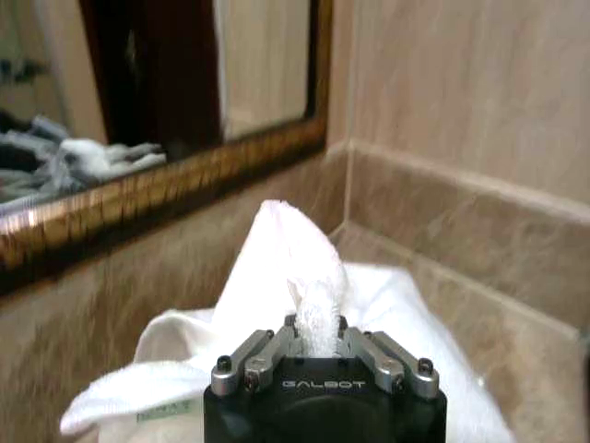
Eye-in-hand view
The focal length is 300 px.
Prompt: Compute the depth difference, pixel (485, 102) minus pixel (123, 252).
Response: 13.5 centimetres.

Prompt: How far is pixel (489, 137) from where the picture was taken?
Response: 40.6 centimetres.

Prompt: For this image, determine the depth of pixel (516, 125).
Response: 38.6 centimetres.

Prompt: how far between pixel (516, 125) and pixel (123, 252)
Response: 46.4 centimetres.

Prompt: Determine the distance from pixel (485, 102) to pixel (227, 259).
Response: 36.9 centimetres.

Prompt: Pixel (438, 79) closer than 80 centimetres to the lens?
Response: Yes.

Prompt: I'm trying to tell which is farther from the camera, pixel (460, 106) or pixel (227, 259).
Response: Pixel (460, 106).

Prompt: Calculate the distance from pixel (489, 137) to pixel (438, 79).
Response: 9.3 centimetres.

